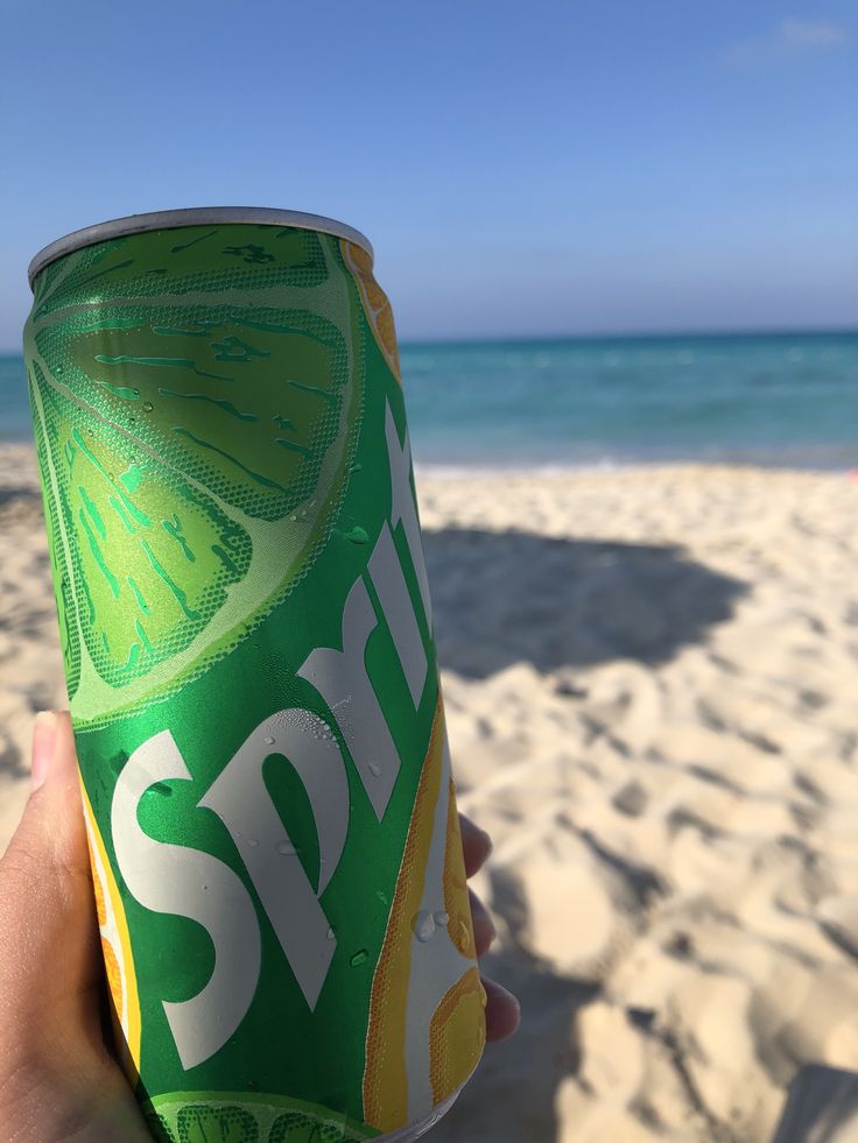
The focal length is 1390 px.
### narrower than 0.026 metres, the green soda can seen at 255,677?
No.

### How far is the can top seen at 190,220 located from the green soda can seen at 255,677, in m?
Roughly 0.071 metres.

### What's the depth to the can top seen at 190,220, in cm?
Roughly 21.4 centimetres.

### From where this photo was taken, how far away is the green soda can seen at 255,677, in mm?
Roughly 206 millimetres.

